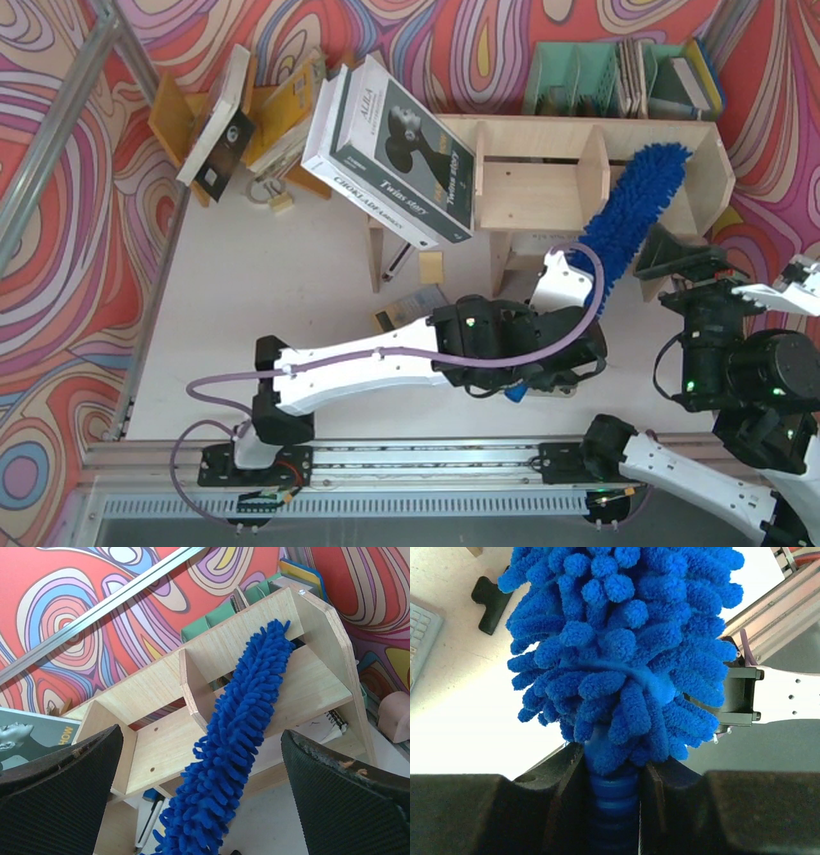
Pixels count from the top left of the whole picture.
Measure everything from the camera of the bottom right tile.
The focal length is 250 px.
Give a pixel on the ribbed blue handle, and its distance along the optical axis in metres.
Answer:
[612,803], 0.095 metres

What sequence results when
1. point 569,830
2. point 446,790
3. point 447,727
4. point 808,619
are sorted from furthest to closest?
point 808,619
point 447,727
point 569,830
point 446,790

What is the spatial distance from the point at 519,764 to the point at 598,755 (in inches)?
13.72

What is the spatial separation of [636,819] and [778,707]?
248 millimetres

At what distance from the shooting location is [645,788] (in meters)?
0.091

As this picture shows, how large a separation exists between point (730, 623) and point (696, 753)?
0.756ft

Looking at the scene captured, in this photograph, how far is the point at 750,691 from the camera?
0.912ft

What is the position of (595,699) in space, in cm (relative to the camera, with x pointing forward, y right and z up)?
(9.1, -0.7, 0.0)

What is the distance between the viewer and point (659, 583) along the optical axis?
82 mm

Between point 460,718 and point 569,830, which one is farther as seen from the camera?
point 460,718

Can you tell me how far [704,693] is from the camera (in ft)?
0.320

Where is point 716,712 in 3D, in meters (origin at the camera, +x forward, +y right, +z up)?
(0.288, 0.116, -0.013)

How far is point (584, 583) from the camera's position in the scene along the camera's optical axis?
88 millimetres

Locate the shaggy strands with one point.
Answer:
(621, 656)

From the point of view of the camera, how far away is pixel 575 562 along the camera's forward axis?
3.24 inches

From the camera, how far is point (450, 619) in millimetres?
354

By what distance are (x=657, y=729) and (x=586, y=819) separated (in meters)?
0.048

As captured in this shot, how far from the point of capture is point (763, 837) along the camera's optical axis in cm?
2.9

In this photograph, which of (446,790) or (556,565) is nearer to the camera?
(446,790)
